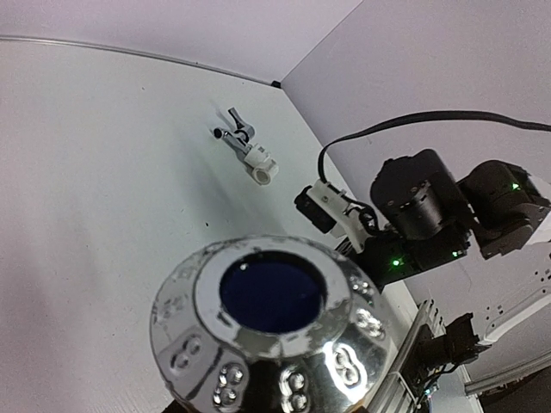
From where the picture was taken, the silver tap at x=234, y=134 is about 48.2 cm away.
The estimated depth of the white plastic fitting at x=260, y=169 from the camera is 46.3 cm.
Pixel x=516, y=286 lies at roughly 49.7 cm from the camera.
Pixel x=109, y=176 has a depth from the camera of 30.3 cm.
The range from the camera to pixel x=380, y=20 is 63.5 cm.
Pixel x=501, y=98 lies at roughly 48.4 cm from the camera.
The camera sees pixel x=506, y=191 at a depth of 20.4 cm.
The distance separating the silver tap at x=234, y=134 and the white plastic fitting at x=260, y=169 is roughly 7.8 cm.
